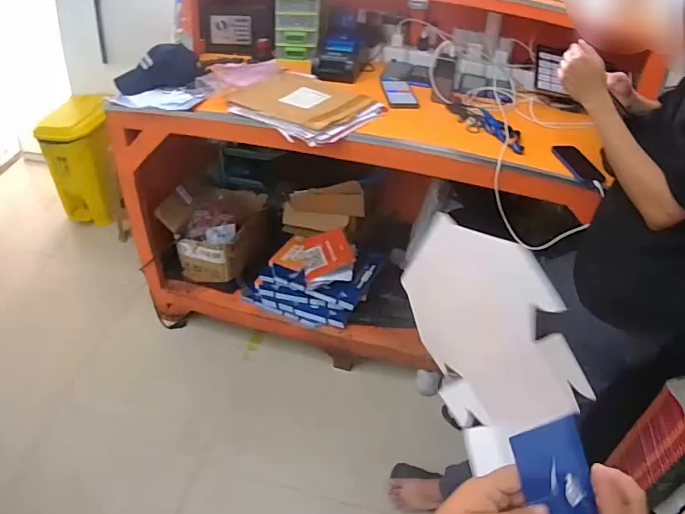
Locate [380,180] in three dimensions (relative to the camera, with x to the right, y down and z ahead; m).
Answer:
(0.133, -0.273, 1.765)

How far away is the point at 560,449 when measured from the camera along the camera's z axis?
12.08 inches

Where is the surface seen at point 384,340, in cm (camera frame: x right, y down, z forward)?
(14.2, 28.5, 167.6)

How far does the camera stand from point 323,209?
1865 mm

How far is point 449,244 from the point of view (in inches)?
15.31

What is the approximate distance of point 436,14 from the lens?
4.742 feet

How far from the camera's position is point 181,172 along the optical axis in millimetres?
1747

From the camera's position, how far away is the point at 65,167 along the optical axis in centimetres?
224.0

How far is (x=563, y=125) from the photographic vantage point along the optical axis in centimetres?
118.7

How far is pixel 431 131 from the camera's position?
3.813 feet

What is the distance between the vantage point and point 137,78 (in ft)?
4.316

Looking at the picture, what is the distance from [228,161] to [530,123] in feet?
4.030

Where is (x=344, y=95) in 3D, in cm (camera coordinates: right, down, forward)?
(0.0, -42.3, 126.0)
